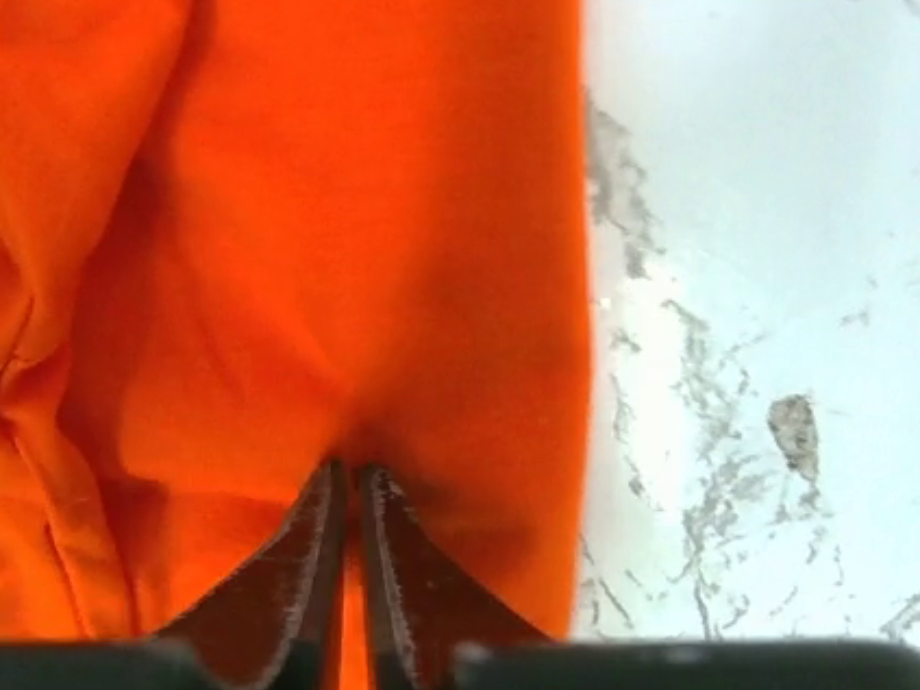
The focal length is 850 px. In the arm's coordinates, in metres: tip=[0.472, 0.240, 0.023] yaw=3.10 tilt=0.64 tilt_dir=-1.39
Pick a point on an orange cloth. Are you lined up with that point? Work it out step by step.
Orange cloth: pixel (122, 181)
Spot straight below the gripper: (352, 488)
Offset right in the picture ≈ -0.030 m
Offset up in the picture ≈ 0.053 m
Picture right, in the arm's axes = (cos(yaw), sin(yaw)) = (cos(3.10), sin(3.10)) = (-0.999, 0.042)
Picture up, in the arm's axes = (-sin(yaw), cos(yaw)) = (-0.042, -0.999)
Move = offset right × picture right + offset up × picture up = -0.030 × (-0.999, 0.042) + 0.053 × (-0.042, -0.999) = (0.028, -0.054) m
Target = tip + move = (0.472, 0.240) + (0.028, -0.054) = (0.500, 0.186) m
Distance to move = √(0.028² + (-0.054)²) = 0.061 m
Lined up (within 0.02 m)? 0.061 ≥ 0.02, so no
